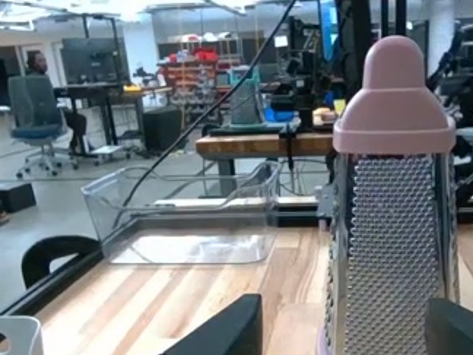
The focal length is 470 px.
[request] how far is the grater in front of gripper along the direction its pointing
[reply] 8.2 inches.
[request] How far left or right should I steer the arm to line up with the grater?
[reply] Right: 1.8 inches.
